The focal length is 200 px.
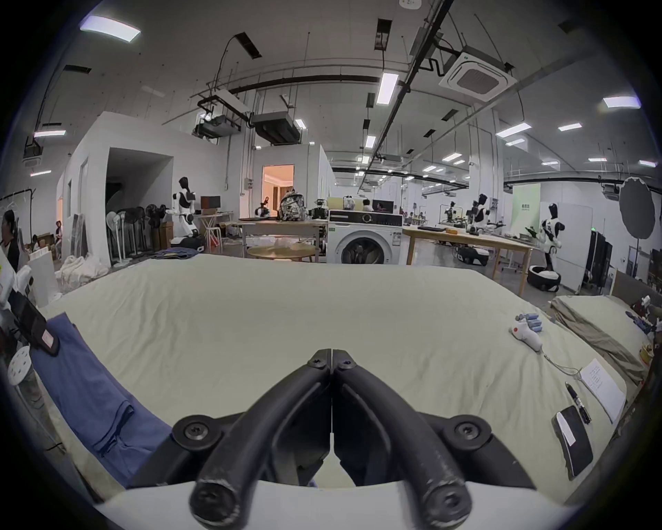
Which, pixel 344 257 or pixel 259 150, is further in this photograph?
pixel 259 150

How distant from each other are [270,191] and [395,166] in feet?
18.120

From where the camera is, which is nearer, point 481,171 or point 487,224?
point 487,224

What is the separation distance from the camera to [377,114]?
651.4 cm

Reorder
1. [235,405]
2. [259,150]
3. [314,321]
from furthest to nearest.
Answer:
[259,150], [314,321], [235,405]

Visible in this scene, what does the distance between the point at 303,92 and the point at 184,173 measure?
4745 millimetres

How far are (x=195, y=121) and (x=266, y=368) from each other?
284.04 inches

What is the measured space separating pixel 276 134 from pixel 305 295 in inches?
230.62

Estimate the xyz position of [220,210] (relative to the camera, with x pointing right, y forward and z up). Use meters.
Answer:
(-3.599, 5.576, 1.772)

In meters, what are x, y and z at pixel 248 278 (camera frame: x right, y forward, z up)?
(-0.336, 0.750, -0.056)

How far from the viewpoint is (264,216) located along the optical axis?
363.7 centimetres

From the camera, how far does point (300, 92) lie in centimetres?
504.2

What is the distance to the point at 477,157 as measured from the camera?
4637mm

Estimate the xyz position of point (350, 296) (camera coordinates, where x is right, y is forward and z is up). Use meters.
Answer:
(0.067, 0.654, -0.105)

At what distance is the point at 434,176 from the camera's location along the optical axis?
7.157 m

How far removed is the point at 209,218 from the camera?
460.4 cm

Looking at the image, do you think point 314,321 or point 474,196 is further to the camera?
point 474,196

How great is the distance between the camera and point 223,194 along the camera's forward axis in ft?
18.020

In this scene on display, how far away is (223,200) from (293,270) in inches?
238.67

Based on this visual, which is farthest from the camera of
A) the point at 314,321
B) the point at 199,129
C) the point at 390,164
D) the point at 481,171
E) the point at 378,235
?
the point at 390,164

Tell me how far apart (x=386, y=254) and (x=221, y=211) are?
5938 mm

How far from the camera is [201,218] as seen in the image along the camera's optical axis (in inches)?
162.61

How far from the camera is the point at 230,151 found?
5.138 metres
